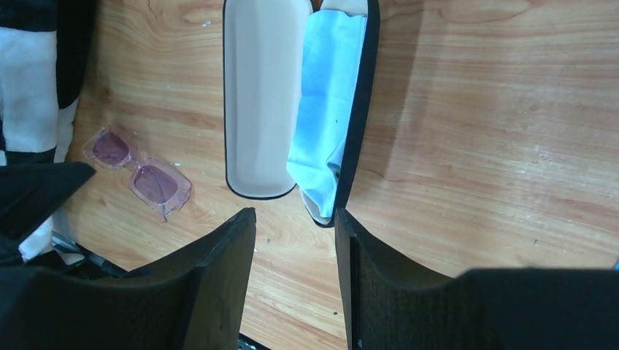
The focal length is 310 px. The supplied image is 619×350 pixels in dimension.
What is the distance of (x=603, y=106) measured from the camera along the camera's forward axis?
6.36 inches

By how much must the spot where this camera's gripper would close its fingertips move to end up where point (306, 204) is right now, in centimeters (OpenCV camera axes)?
(0.6, 0.5, 9.9)

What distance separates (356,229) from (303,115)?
13.5 cm

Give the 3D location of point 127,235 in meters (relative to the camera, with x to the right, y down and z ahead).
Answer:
(-0.260, 0.091, 0.451)

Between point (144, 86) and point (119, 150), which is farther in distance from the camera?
point (119, 150)

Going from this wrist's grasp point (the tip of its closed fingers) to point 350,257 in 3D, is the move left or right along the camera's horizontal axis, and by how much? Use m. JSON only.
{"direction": "right", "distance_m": 0.019}

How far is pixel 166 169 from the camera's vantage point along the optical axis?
35.0 cm

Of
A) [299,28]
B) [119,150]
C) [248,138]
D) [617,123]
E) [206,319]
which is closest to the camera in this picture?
[206,319]

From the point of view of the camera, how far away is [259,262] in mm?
331

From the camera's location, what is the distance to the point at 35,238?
49.9 cm

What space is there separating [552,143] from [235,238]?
0.183 metres

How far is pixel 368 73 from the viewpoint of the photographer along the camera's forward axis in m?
0.174

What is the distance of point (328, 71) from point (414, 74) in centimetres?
5.7

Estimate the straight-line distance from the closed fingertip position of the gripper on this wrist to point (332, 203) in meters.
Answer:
0.069

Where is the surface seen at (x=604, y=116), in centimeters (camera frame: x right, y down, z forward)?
(15.5, -3.0, 16.2)

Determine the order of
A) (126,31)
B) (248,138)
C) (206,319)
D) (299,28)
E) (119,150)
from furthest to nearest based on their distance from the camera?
1. (119,150)
2. (126,31)
3. (248,138)
4. (299,28)
5. (206,319)

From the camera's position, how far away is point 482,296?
0.103ft

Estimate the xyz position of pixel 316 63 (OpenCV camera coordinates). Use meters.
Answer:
(0.007, -0.076, 0.214)

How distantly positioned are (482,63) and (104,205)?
0.496 meters

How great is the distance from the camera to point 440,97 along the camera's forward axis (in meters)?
0.197

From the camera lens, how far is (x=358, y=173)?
242 millimetres

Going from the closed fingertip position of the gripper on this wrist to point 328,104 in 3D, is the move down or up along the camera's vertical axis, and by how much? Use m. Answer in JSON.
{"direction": "up", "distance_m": 0.069}

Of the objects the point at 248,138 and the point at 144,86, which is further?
the point at 144,86

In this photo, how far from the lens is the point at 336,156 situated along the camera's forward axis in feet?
0.676

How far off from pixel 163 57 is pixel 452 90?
25.9 cm

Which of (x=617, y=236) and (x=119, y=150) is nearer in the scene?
(x=617, y=236)

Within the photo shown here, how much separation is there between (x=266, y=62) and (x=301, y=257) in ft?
0.581
